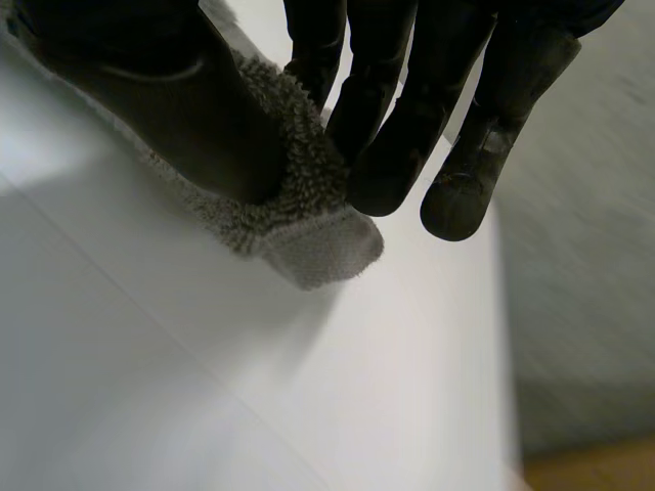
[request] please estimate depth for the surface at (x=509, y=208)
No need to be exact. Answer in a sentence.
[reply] The surface at (x=509, y=208) sits 617 millimetres from the camera.
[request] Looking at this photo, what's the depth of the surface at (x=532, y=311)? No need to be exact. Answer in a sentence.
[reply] The image puts the surface at (x=532, y=311) at a depth of 688 millimetres.
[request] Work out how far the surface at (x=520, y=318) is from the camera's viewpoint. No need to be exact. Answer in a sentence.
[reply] The distance between the lens and the surface at (x=520, y=318) is 701 millimetres.
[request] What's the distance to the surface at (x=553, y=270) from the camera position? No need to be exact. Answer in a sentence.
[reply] The camera's distance to the surface at (x=553, y=270) comes out to 641 millimetres.
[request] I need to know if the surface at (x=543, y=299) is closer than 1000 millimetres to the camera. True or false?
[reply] true
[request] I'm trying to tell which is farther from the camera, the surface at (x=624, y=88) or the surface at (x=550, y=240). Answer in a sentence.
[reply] Between the surface at (x=624, y=88) and the surface at (x=550, y=240), the object deeper in the scene is the surface at (x=550, y=240).
